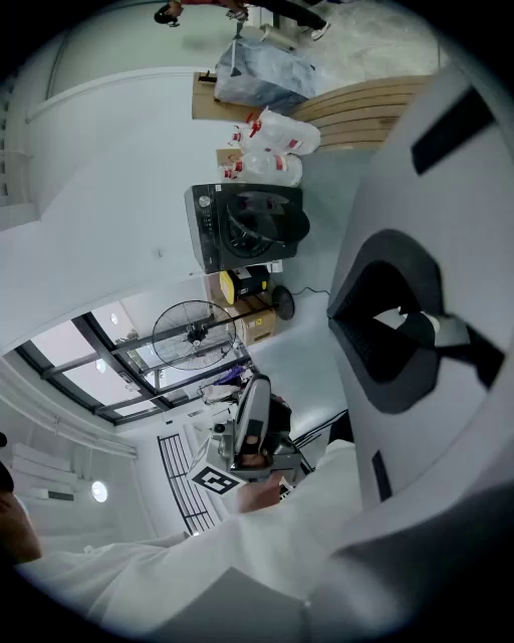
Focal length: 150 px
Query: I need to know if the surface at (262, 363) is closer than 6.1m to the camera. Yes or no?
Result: yes
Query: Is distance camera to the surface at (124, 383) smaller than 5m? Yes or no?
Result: yes
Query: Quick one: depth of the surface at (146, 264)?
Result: I'd estimate 1.37m.
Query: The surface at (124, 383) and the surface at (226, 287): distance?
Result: roughly 2.84m
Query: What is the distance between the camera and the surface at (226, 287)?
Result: That's 1.75m.
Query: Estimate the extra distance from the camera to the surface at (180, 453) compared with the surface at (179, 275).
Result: 1.95m more distance.
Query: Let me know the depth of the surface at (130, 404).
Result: It's roughly 2.77m from the lens.
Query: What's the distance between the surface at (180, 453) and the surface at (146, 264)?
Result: I'd say 5.46m.
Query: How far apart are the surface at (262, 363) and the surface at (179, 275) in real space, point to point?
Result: It's about 2.21m.
